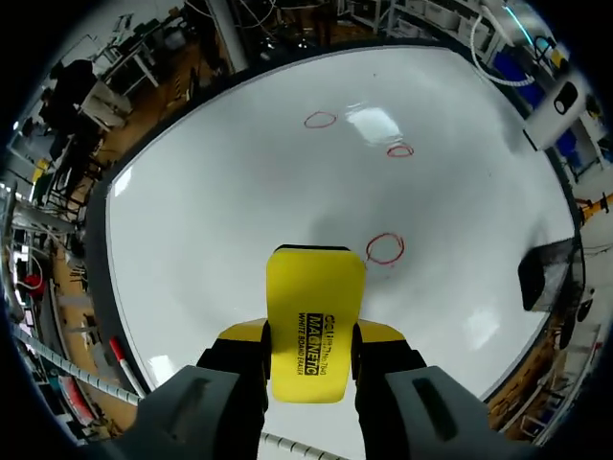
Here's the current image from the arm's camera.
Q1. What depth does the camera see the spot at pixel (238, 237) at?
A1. 19.0 cm, roughly.

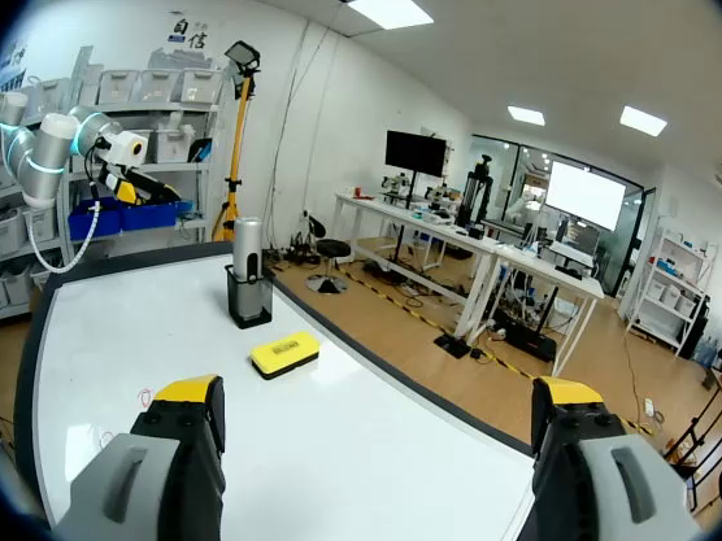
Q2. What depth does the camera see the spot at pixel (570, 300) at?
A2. 296.0 cm, roughly.

